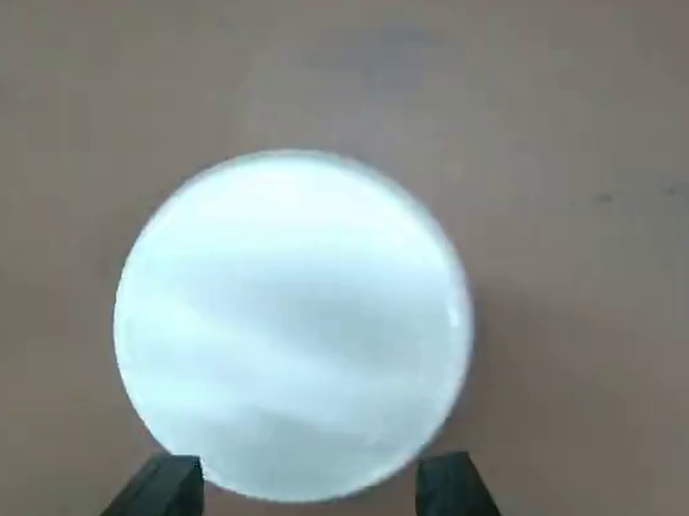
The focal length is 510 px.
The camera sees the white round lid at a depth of 0.235 m.
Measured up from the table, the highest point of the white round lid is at 0.028 m.
